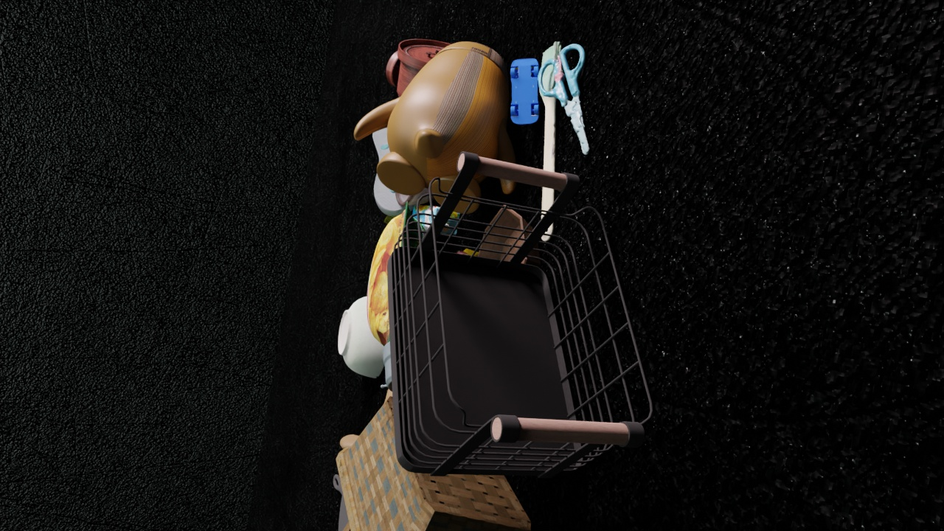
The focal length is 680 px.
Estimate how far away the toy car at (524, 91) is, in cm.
77.2
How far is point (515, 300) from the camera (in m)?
0.48
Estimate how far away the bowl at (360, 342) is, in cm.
123.6
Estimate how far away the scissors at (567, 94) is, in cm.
66.9
